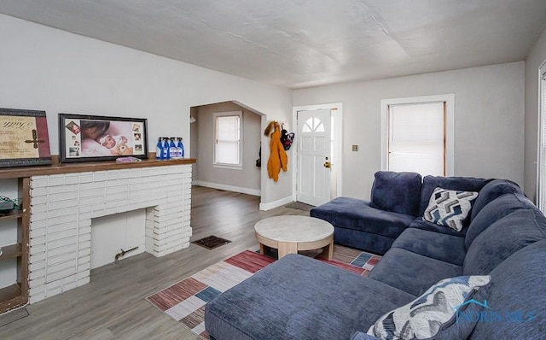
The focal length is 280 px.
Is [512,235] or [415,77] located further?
[415,77]

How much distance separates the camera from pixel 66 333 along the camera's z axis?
1.98m

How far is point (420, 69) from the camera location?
4.22 meters

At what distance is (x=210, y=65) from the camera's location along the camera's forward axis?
392cm

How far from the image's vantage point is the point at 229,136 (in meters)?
7.47

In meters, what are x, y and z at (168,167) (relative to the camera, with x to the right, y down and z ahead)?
(-1.25, -0.03, 3.35)

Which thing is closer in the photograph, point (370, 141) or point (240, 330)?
point (240, 330)

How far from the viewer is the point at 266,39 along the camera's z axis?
295 centimetres

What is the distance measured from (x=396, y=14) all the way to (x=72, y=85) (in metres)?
3.09

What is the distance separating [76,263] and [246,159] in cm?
480

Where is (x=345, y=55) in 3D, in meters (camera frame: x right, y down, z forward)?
(0.90, -1.43, 3.50)

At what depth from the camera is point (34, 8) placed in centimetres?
227

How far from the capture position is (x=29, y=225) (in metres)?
2.32

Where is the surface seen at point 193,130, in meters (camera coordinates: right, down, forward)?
(-2.30, -1.15, 8.12)

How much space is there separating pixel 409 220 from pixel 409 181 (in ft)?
1.93

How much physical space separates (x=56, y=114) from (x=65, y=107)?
10 cm

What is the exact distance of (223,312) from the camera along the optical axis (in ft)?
4.78

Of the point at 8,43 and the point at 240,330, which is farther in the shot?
the point at 8,43

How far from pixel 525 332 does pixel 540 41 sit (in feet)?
11.5

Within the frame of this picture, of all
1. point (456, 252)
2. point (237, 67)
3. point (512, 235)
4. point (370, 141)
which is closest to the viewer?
point (512, 235)

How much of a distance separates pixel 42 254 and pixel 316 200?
4.36m

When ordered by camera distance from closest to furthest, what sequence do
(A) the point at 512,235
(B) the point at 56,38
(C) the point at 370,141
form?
(A) the point at 512,235, (B) the point at 56,38, (C) the point at 370,141

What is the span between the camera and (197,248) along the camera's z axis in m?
3.55
